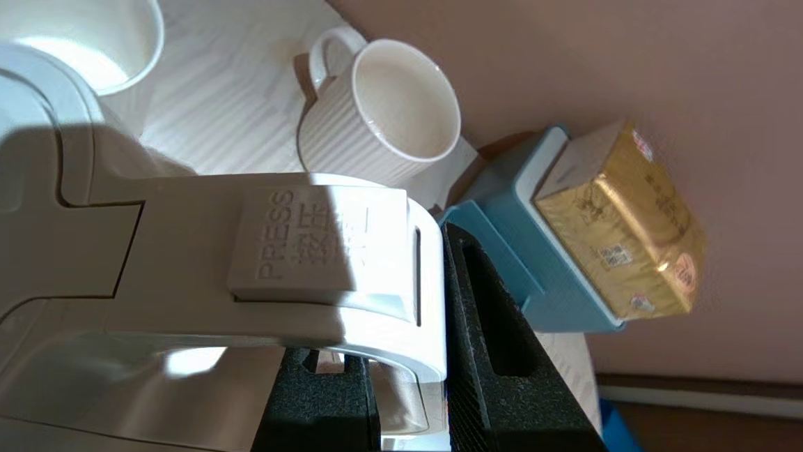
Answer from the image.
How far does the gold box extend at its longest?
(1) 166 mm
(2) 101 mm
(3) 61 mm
1
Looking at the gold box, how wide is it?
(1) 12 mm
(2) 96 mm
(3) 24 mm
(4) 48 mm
2
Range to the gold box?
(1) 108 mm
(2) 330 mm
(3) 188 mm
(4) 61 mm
2
